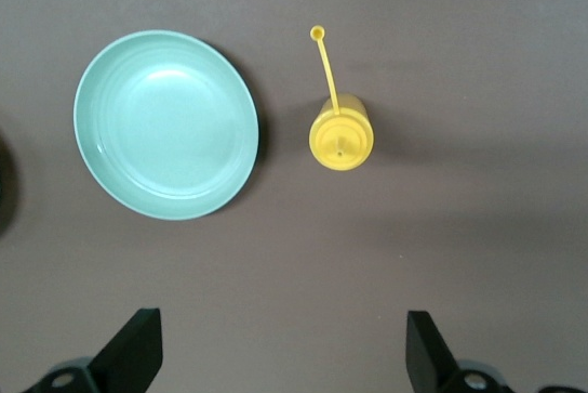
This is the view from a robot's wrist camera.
In this photo, with respect to the yellow squeeze bottle, does the mint green plate @ (x=165, y=121) appear left or right?
a. right b. left
Answer: b. left
compared to the yellow squeeze bottle, is the mint green plate @ (x=165, y=121) closer to or farther from the camera?
a. closer b. farther
Answer: b. farther
With the gripper camera view in mind, would the mint green plate @ (x=165, y=121) be wider than 110 millimetres?
a. Yes b. No
Answer: a. Yes
